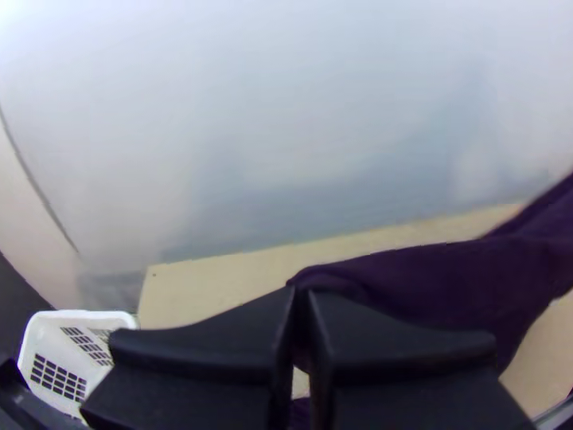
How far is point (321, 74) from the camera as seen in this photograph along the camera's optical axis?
0.45 meters

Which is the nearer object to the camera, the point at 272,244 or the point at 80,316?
the point at 80,316

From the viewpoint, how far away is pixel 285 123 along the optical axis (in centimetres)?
50.5

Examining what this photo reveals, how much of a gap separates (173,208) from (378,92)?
51.1cm

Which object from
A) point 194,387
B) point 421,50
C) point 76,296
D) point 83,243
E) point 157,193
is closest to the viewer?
point 194,387

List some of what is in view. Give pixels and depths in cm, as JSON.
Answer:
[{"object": "white basket", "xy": [95, 317], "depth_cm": 43.6}]

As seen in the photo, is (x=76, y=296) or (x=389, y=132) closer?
(x=389, y=132)

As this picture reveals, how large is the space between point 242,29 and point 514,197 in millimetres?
903

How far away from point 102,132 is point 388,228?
0.64 meters

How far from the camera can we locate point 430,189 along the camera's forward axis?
2.071ft

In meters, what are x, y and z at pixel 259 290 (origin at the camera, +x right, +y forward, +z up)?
(-0.047, 0.467, -0.131)

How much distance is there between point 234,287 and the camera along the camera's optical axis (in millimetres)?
480

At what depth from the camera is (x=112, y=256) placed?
0.70 m

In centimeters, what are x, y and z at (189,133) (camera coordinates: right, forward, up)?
(-19.1, 50.0, 16.0)

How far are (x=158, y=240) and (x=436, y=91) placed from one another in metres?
0.75

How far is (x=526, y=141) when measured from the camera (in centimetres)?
53.8

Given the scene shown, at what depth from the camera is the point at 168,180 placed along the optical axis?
0.56 meters

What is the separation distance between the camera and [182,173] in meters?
0.56
